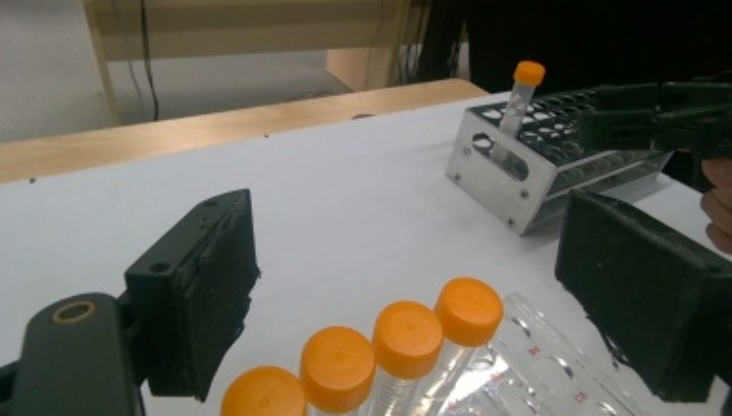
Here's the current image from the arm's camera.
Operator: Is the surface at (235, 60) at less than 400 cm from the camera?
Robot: Yep.
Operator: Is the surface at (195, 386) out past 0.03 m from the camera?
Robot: Yep.
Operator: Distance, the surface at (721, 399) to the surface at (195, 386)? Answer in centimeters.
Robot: 32.8 cm.
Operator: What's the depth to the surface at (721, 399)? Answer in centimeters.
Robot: 25.9 cm.
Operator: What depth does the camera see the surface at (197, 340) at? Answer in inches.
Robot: 2.7 in.
